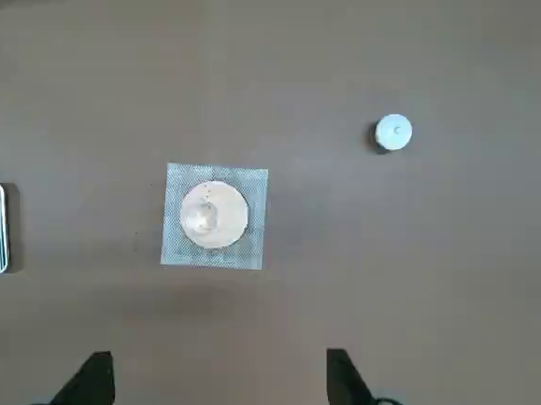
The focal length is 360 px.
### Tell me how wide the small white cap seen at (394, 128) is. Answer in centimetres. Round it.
Something like 5cm.

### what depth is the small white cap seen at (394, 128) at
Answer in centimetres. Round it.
Estimated at 53cm.

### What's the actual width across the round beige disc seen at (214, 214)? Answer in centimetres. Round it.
8cm wide.

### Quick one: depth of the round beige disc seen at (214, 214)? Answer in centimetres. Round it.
Around 44cm.

